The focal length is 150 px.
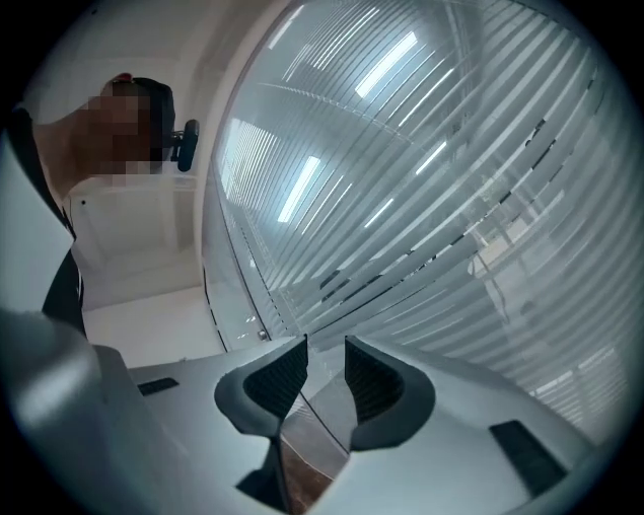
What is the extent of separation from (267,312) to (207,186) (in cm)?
92.9

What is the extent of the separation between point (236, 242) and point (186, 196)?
5.811 feet

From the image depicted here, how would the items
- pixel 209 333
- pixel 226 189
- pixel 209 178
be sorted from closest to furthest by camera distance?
pixel 226 189 → pixel 209 178 → pixel 209 333

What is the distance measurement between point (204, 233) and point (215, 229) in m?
0.438

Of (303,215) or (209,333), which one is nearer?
(303,215)

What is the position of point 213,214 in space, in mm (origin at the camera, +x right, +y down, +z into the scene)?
(-571, -227, 694)

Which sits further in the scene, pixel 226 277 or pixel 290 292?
pixel 226 277

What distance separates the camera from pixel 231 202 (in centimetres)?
49.8

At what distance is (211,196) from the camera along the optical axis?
0.717m

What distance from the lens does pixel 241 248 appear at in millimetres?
462

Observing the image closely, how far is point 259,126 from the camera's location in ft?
1.110

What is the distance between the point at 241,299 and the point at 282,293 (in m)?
0.265

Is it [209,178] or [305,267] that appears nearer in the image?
[305,267]

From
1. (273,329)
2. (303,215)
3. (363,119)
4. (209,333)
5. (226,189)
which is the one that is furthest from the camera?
(209,333)

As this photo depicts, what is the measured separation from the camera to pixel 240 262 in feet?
1.555

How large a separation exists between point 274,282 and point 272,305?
0.067 metres

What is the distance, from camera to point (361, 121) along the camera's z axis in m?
0.168

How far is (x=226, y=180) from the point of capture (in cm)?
52.6

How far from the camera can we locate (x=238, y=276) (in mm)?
495

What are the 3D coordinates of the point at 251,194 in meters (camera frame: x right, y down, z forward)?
(-0.200, -0.179, 0.392)

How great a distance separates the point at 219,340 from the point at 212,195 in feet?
5.545

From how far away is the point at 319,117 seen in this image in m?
0.210

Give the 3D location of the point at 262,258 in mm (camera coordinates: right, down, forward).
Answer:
(-156, 1, 385)
